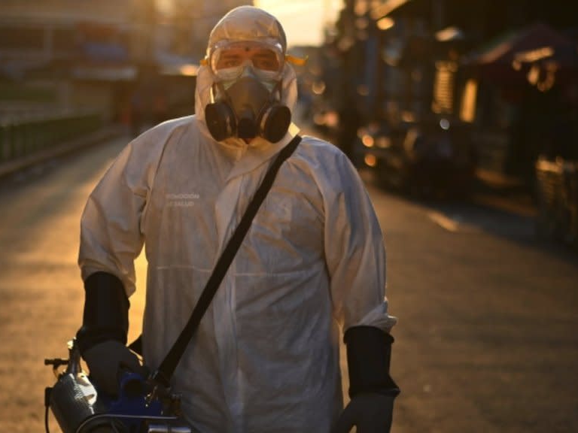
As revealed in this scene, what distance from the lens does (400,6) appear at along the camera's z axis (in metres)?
43.1

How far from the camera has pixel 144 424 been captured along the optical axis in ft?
10.5

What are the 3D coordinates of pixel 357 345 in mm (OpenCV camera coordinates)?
(157, 298, 3527)

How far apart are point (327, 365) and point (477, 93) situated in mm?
34962

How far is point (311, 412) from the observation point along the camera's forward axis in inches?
141

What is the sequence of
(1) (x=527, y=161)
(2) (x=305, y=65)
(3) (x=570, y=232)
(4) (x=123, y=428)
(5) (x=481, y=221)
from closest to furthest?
(4) (x=123, y=428), (2) (x=305, y=65), (3) (x=570, y=232), (5) (x=481, y=221), (1) (x=527, y=161)

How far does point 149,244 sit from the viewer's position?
144 inches

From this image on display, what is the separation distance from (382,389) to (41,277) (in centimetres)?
981

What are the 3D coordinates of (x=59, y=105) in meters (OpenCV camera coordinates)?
(-9.62, -4.65, 63.90)

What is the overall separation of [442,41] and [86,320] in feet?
113

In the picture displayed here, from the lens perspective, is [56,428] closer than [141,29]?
Yes

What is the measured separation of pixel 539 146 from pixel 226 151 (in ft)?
90.7

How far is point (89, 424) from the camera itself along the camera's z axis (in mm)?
3201

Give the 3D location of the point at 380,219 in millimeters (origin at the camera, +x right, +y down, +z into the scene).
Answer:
(1196, 34, 20014)

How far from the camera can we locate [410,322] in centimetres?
1082

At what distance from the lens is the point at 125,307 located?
364 centimetres

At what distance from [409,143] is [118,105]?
167 feet

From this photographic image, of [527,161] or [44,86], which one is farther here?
[44,86]

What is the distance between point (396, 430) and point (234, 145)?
12.5 ft

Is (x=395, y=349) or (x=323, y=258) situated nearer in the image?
(x=323, y=258)

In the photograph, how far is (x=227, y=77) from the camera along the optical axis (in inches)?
146

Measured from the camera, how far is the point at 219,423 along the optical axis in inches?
140

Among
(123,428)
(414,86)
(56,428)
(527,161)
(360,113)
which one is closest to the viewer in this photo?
(123,428)
